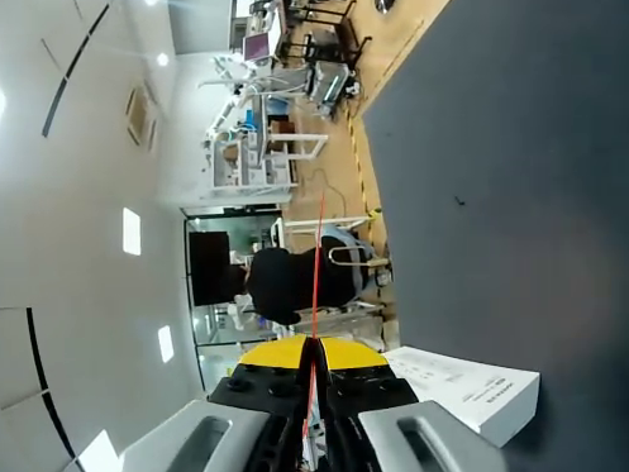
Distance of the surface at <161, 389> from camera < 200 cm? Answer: No
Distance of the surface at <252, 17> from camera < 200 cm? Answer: No
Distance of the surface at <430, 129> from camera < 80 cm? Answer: Yes
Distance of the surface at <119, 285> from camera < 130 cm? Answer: No
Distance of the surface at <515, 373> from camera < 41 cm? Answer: Yes
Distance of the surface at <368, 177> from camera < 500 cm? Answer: Yes
